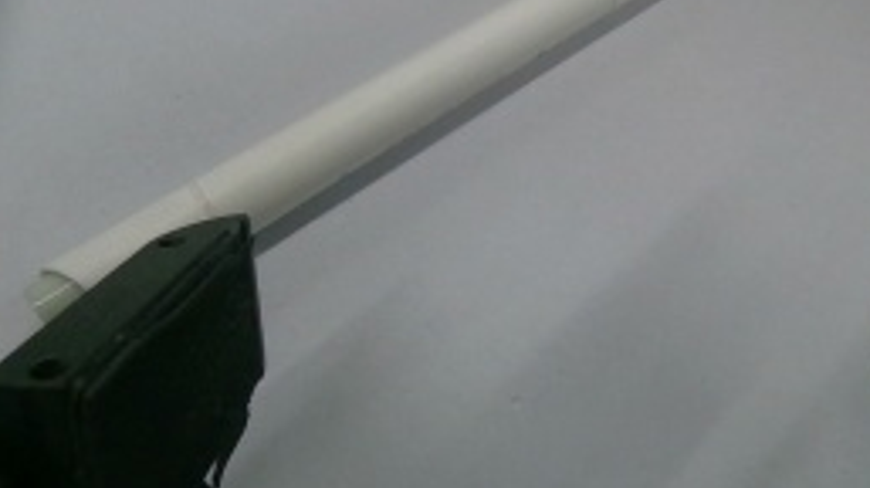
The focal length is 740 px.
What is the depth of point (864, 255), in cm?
13.6
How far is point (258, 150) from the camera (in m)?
0.13
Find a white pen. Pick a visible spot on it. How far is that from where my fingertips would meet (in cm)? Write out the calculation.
Where the fingertips would meet: pixel (561, 252), depth ≈ 11.4 cm
White pen: pixel (424, 93), depth ≈ 13.7 cm
Forward = object depth - fingertip depth = 13.7 - 11.4 = 2.3 cm
Right of the fingertips ≈ -2.3 cm
Down from the fingertips ≈ -2.8 cm
Total distance = √(forward² + right² + down²) = √(2.3² + (-2.3)² + (-2.8)²) = 4.3 cm
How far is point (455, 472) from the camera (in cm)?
11.3
